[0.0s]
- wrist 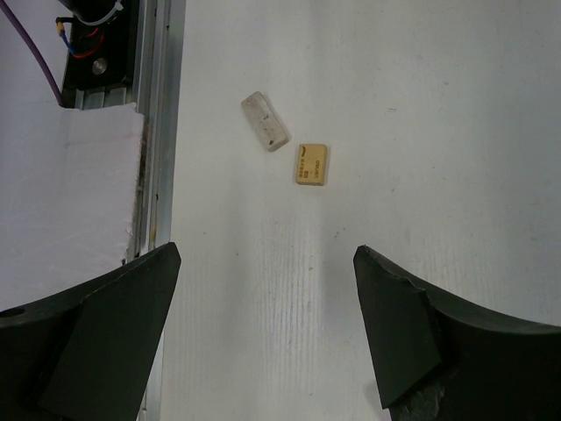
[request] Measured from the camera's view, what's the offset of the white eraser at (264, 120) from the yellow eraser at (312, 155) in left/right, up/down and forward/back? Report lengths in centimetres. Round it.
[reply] left: 4 centimeters / up: 3 centimeters / forward: 2 centimeters
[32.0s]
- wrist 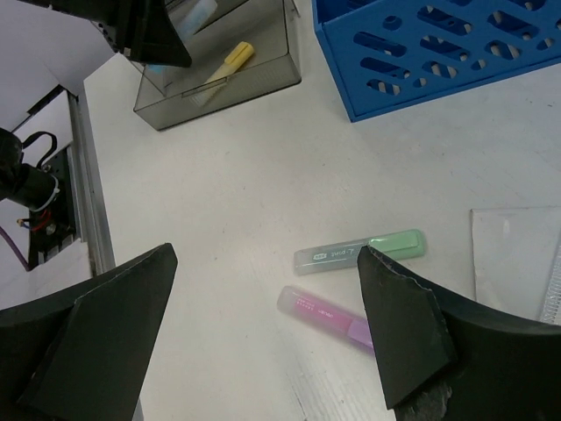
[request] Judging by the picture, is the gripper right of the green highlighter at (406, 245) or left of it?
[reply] left
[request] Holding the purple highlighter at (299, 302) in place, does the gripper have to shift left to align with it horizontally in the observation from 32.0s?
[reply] no
